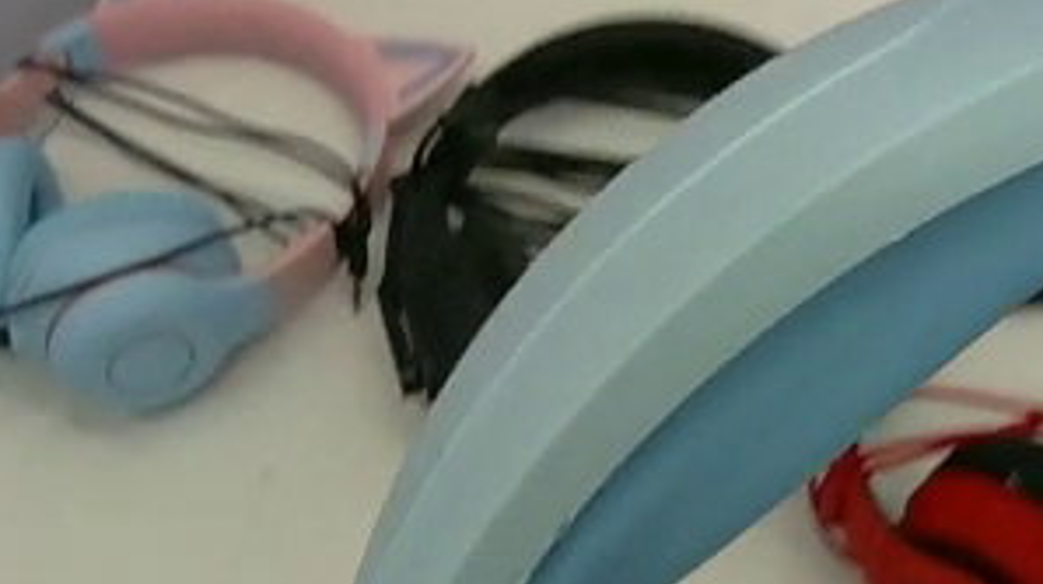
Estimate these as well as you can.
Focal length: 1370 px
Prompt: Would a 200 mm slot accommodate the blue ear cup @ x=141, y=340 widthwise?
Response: yes

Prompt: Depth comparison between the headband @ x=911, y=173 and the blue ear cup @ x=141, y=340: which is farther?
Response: blue ear cup

